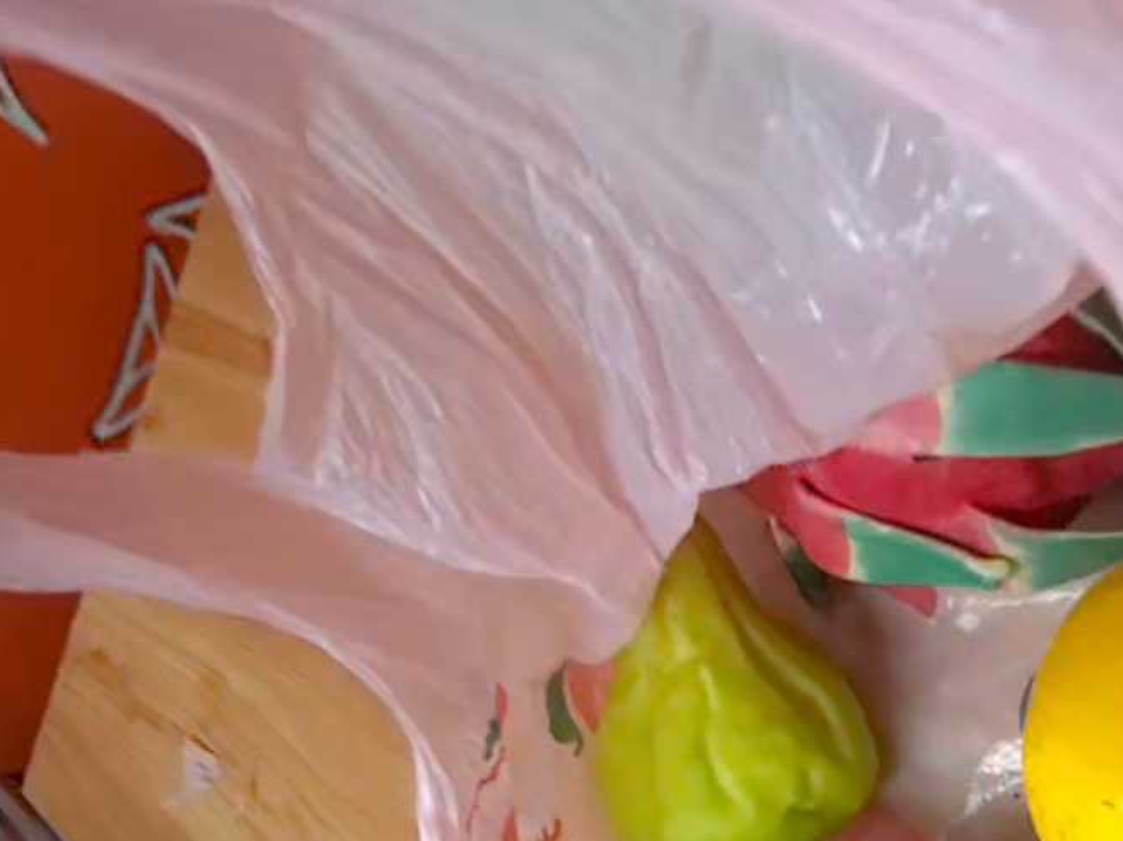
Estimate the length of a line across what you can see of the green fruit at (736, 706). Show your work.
Real size ≈ 6.2 cm
Opposite edges: (613, 821), (808, 641)
Size in pixels = √((808 − 613)² + (821 − 641)²) = 265 px
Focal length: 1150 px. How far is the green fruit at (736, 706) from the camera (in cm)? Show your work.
Depth = focal length × real size ÷ size in pixels = 1150 × 6.2 ÷ 265 = 26.9 cm
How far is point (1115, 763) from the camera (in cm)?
20.1
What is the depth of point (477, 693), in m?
0.218
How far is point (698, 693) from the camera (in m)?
0.269
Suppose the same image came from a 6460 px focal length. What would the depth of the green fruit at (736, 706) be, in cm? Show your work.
Depth = focal length × real size ÷ size in pixels = 6460 × 6.2 ÷ 265 = 151.1 cm
